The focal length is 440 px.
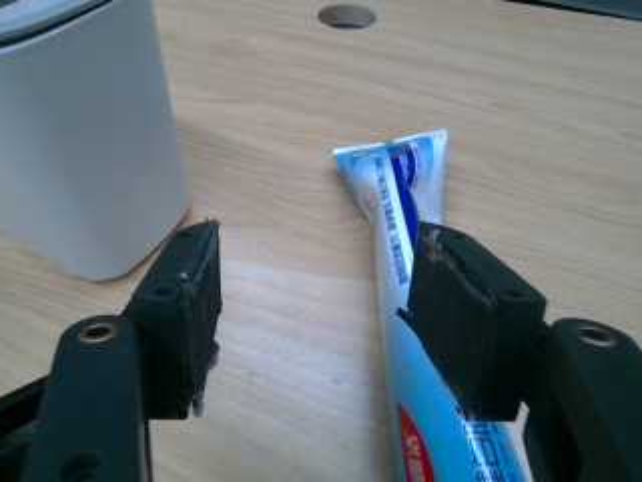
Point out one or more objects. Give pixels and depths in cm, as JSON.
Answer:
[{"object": "toothpaste tube", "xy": [402, 229], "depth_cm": 17.1}]

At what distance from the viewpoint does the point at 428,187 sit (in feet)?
0.670

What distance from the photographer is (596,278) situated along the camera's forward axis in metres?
0.211

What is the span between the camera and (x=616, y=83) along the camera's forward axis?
0.320 metres

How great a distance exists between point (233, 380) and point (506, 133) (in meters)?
0.219

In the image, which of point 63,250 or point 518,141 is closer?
point 63,250

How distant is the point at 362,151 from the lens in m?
0.230

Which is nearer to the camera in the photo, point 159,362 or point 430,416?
point 159,362

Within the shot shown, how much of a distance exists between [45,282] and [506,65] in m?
0.332

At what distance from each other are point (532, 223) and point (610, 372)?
0.182 m

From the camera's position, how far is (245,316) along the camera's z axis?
0.607 feet

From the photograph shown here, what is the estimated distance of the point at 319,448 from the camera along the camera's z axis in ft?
0.505

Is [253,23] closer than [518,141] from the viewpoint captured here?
No

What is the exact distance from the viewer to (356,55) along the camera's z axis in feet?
1.086

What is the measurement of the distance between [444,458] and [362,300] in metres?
0.078

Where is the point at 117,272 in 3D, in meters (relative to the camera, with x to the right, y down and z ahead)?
(-0.090, 0.014, 0.185)

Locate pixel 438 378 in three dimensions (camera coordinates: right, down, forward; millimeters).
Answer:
(35, 42, 136)

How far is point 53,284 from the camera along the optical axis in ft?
0.618
